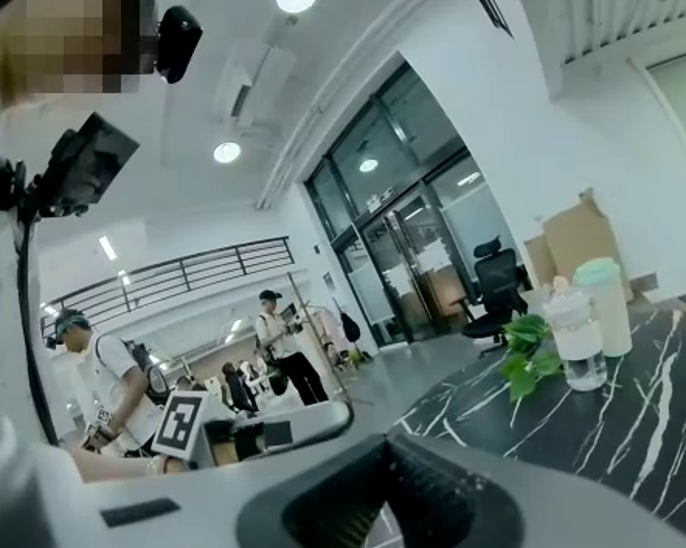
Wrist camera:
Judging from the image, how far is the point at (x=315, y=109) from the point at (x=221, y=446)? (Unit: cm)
492
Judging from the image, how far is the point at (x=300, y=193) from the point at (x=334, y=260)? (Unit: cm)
174
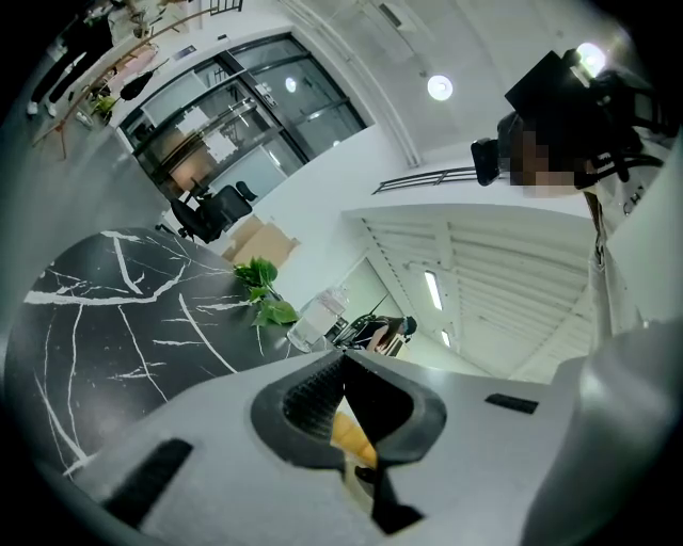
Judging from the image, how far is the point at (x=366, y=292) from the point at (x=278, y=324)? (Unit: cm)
410
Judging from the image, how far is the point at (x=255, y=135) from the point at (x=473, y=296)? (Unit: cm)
506
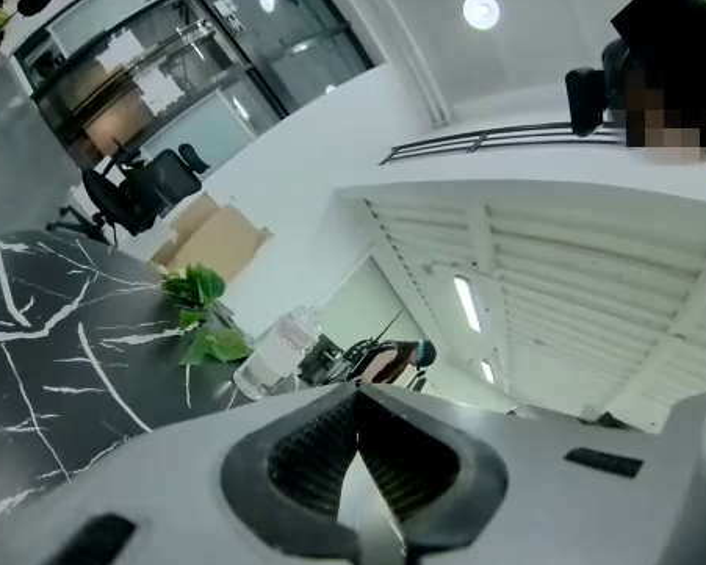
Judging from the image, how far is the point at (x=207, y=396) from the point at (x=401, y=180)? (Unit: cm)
241
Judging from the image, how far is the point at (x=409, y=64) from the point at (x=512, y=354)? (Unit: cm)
520
